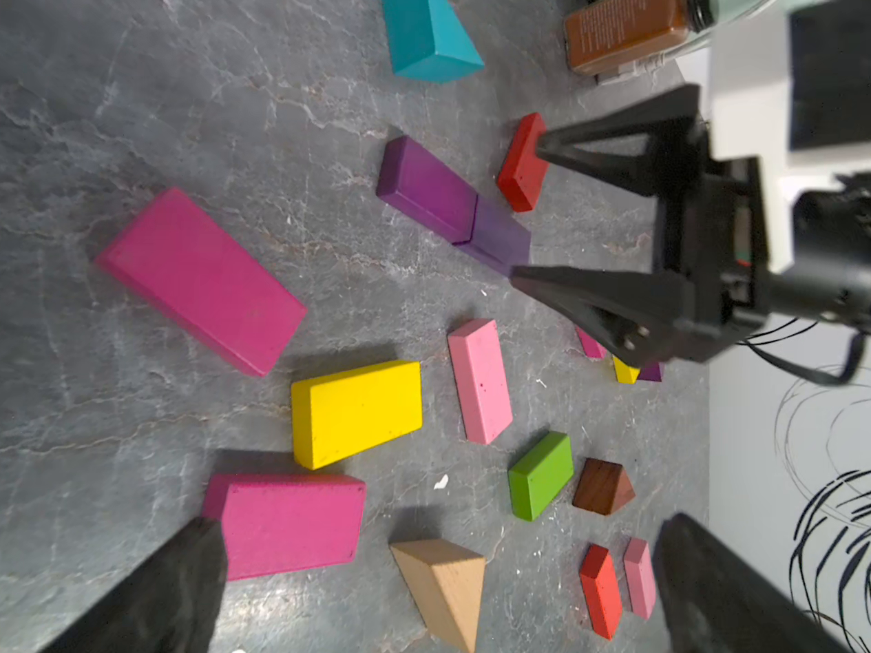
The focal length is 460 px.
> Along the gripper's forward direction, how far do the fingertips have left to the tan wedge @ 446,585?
62 millimetres
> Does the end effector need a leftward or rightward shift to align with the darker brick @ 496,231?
right
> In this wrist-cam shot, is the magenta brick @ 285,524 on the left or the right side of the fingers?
left
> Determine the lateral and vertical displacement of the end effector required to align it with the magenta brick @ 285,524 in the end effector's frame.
54 millimetres to the left and 61 millimetres down
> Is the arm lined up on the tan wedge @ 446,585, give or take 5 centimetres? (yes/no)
no
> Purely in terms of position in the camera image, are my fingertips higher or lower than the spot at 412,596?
higher
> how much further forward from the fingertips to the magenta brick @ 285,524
47 millimetres
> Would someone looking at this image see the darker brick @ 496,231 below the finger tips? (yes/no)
no
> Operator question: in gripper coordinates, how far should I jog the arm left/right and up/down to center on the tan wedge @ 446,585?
5 millimetres to the right and 120 millimetres down
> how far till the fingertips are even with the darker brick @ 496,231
192 millimetres
